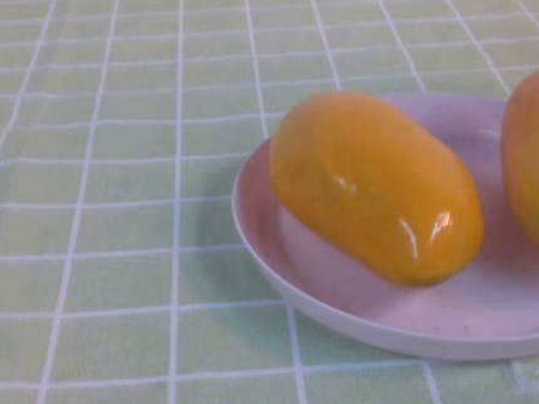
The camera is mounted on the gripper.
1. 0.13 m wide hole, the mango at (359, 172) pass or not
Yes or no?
yes
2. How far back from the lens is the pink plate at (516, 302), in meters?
0.316 m
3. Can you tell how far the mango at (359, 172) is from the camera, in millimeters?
301 mm
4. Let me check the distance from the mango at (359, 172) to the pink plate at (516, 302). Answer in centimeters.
8.5 cm
